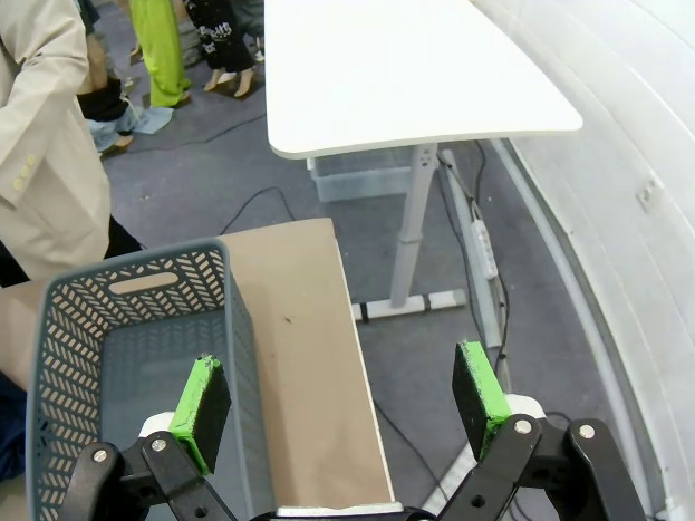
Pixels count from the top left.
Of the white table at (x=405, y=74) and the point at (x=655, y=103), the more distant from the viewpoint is the point at (x=655, y=103).
